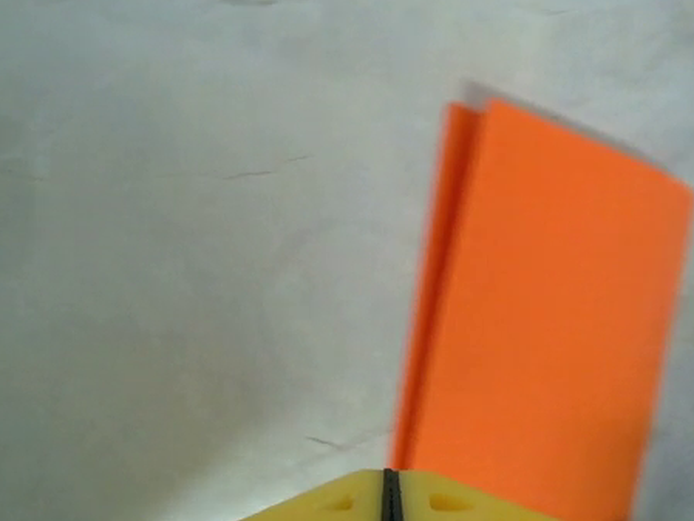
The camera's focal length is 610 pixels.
In order to align with the orange sheet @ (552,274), should the arm translate left or right? Reply in plain English.
In the photo, the orange sheet is found to the right of the gripper.
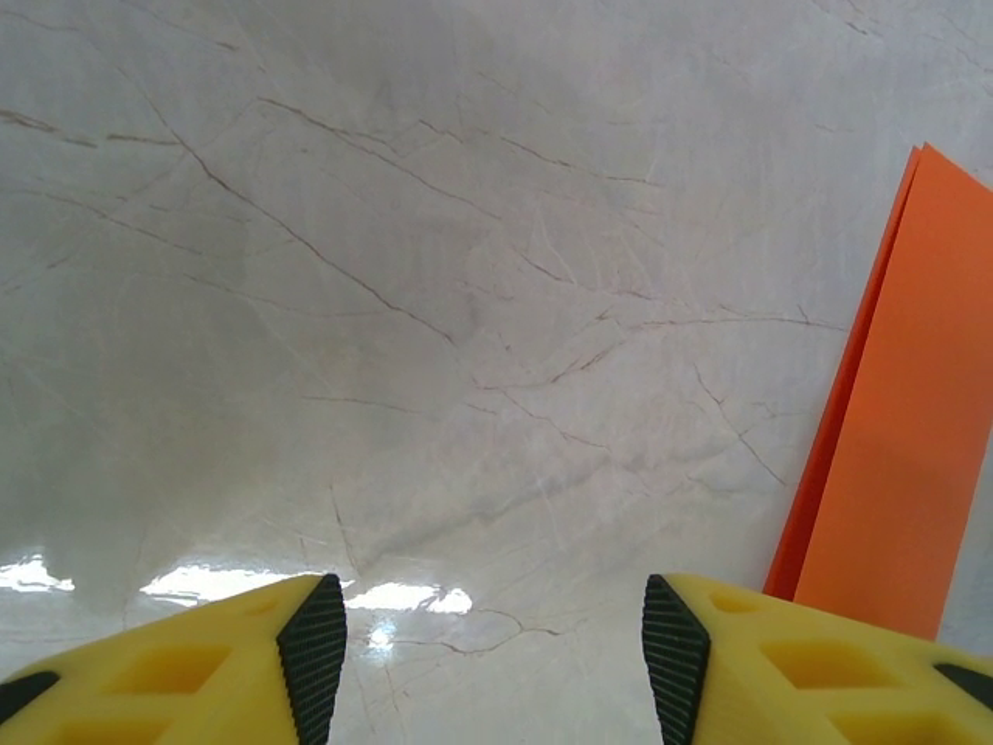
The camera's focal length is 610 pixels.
In order to align with the orange sheet @ (916,427), should the arm translate left or right? Reply in plain English.
In the photo, the orange sheet @ (916,427) is found to the right of the gripper.
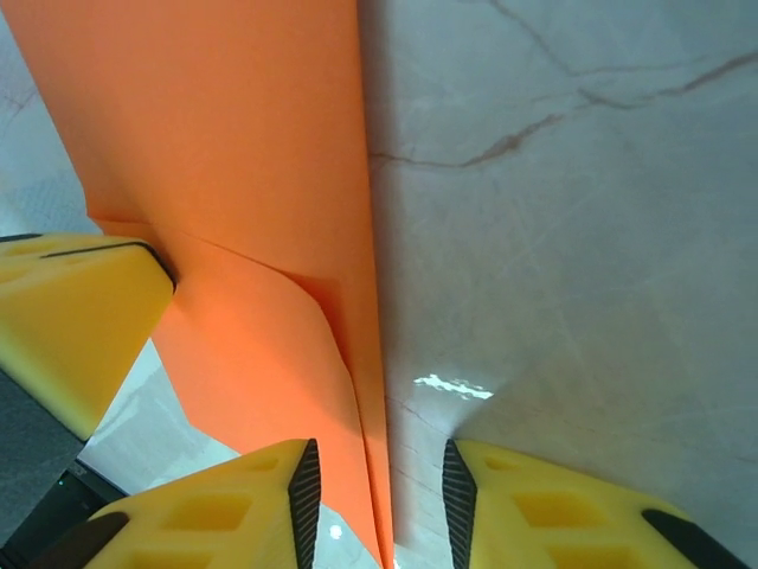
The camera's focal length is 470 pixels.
In order to align with the orange paper sheet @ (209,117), should the arm translate left or right? Reply in plain English.
In the photo, the orange paper sheet is found to the left of the gripper.
